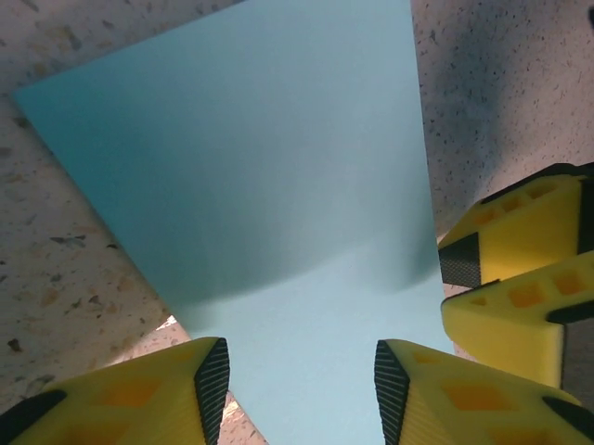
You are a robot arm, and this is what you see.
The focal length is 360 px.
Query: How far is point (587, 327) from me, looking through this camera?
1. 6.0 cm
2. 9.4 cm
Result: 2. 9.4 cm
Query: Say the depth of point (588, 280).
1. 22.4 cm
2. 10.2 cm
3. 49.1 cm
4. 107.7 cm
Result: 2. 10.2 cm
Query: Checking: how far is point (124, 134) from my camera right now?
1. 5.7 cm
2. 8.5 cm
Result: 2. 8.5 cm
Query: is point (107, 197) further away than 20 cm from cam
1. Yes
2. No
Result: 2. No
